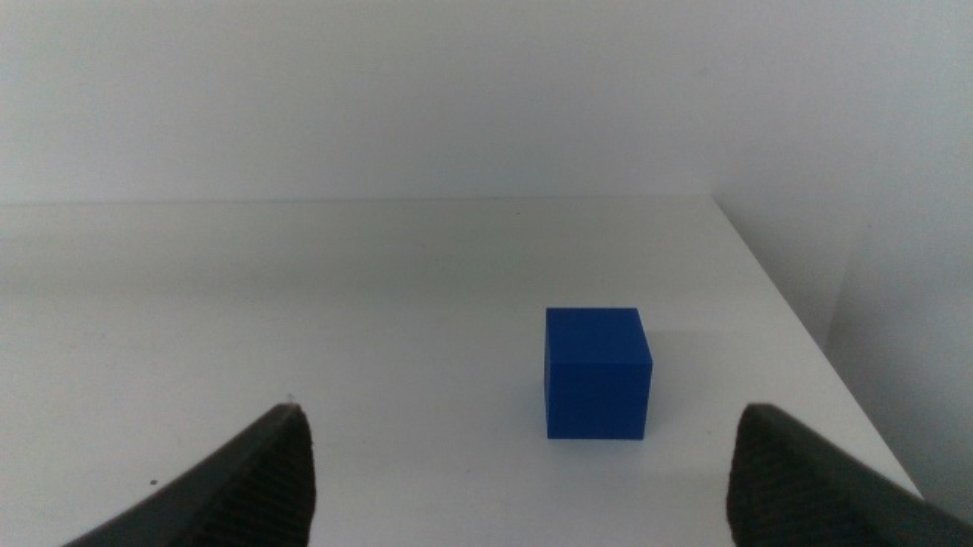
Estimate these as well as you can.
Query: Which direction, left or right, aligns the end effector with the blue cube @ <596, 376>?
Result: Right.
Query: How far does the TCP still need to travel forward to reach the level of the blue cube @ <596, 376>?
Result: 19.5 cm.
